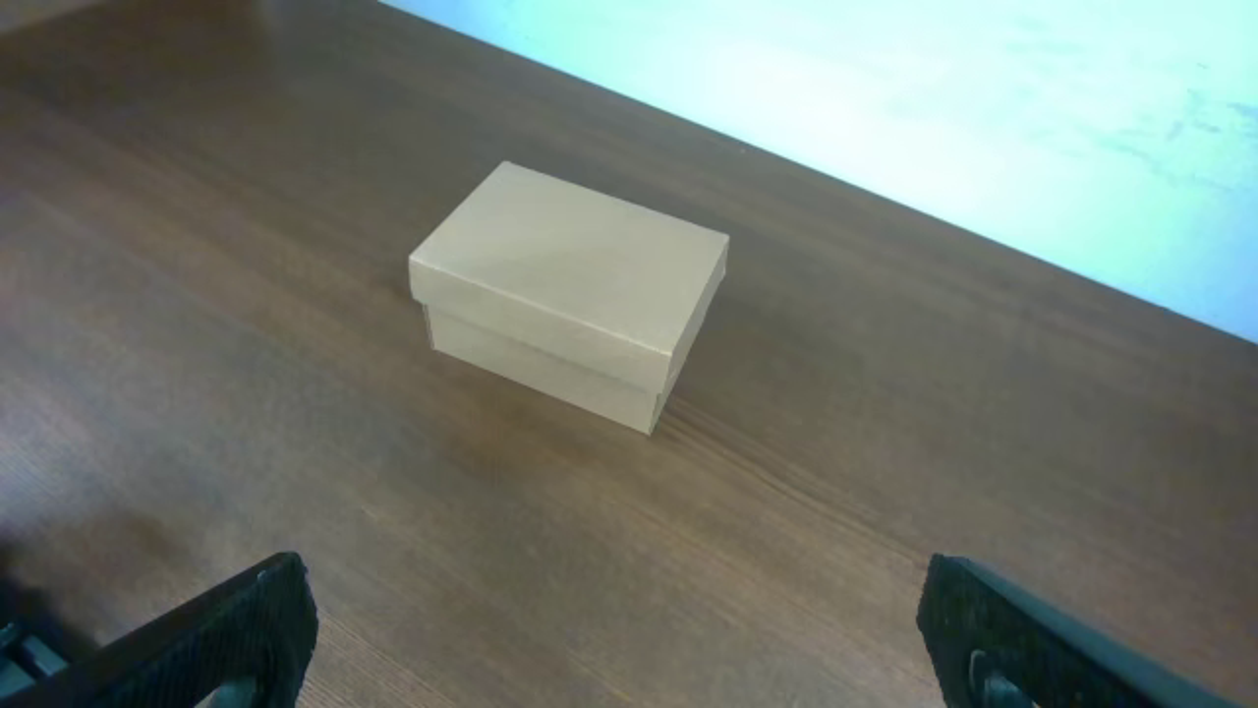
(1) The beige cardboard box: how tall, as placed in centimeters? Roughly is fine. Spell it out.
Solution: ten centimetres
